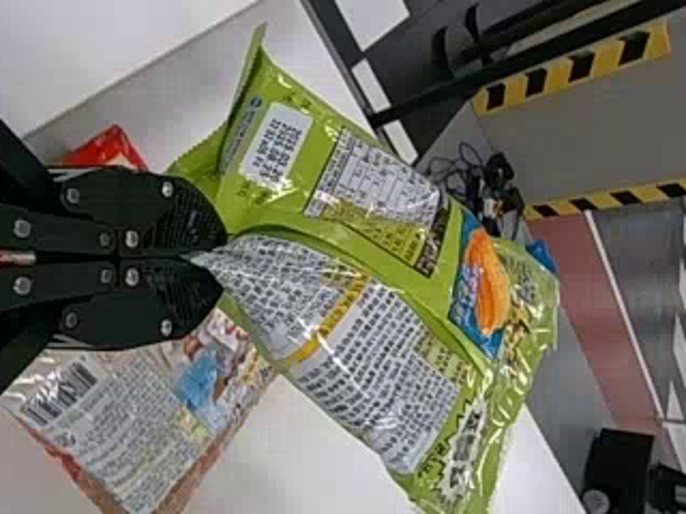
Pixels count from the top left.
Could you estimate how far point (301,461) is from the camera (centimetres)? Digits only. 36.9
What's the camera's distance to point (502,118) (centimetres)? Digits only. 212.4
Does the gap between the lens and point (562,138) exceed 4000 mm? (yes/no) no
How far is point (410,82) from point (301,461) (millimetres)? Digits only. 1706
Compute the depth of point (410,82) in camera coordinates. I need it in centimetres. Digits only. 181.7
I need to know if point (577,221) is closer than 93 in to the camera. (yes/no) no
